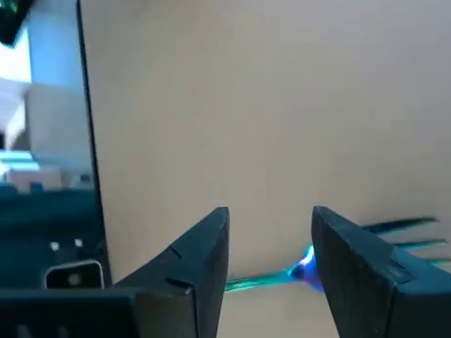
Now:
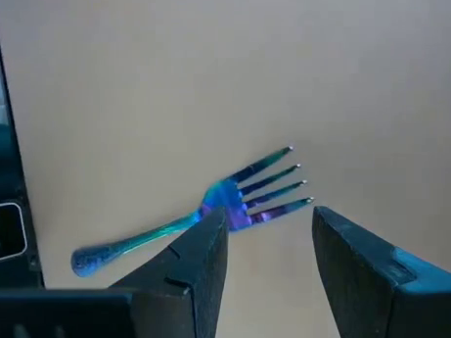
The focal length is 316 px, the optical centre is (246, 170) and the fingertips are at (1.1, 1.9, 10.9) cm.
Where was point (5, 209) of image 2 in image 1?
[88, 267]
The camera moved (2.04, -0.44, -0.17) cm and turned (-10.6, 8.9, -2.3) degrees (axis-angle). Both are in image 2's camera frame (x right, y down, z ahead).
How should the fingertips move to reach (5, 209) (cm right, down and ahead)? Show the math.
Match in image 1: (88, 267)
Lens distortion: small, but the parallax is too slight for a reliable depth
Depth: about 26.7 cm
Right of the camera: about -20.7 cm
Down from the camera: about 3.3 cm
From the fingertips = (right, down, depth) - fingertips = (-20.7, 3.3, 26.7) - (1.1, 1.9, 10.9) = (-21.8, 1.4, 15.8) cm
Is that point where the fingertips would close? no
